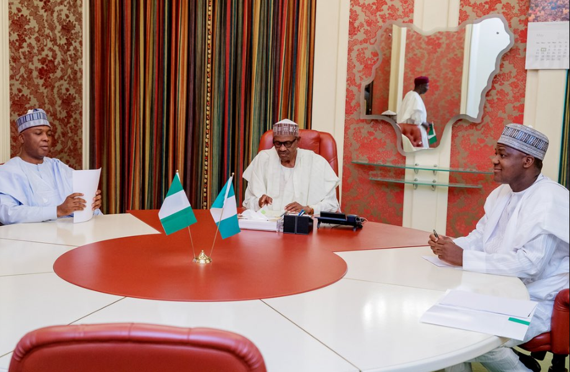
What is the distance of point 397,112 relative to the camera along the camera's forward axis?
4125mm

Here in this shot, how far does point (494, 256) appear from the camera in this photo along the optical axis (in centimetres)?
192

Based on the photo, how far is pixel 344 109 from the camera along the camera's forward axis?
4371 mm

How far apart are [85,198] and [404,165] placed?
2.54 m

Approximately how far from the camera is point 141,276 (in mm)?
1670

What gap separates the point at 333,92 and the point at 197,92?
1.19 m

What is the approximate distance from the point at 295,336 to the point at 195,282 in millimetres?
495

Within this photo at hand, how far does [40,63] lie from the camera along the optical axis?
3.90 metres

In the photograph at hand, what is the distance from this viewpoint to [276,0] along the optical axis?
14.4 feet

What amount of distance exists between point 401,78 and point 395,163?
0.67 meters

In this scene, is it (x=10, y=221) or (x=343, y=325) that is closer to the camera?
(x=343, y=325)

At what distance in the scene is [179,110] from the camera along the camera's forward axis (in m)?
4.61

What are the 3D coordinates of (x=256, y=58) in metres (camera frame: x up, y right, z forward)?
(1.09, -0.24, 4.44)

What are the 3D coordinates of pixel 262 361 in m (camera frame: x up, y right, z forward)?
(-0.25, -0.03, 0.75)

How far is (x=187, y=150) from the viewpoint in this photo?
182 inches

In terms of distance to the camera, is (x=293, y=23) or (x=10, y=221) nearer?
(x=10, y=221)

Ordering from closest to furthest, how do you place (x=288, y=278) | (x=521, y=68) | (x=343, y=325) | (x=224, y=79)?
(x=343, y=325)
(x=288, y=278)
(x=521, y=68)
(x=224, y=79)

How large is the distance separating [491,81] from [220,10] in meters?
2.30

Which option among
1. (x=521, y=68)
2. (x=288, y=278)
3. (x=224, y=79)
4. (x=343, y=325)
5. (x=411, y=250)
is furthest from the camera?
(x=224, y=79)

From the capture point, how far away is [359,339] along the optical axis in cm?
123

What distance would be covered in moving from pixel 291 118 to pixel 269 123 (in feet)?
0.63

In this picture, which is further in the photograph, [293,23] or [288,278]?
[293,23]

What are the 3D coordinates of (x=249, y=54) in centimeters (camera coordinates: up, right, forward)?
(113, -30, 449)
